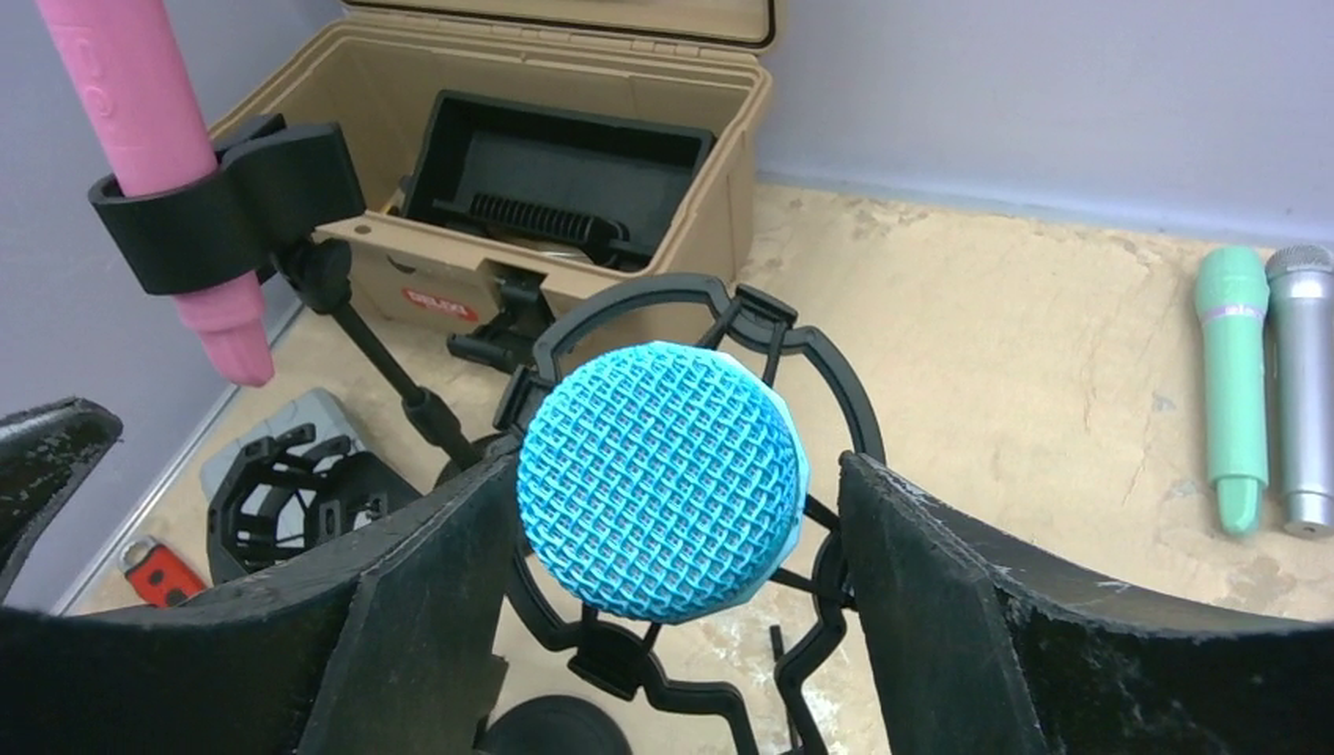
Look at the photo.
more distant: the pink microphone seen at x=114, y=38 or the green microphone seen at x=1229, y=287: The green microphone
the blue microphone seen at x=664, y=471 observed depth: 12 centimeters
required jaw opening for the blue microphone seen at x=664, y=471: 5 centimeters
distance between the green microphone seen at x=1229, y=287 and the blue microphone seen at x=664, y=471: 58 centimeters
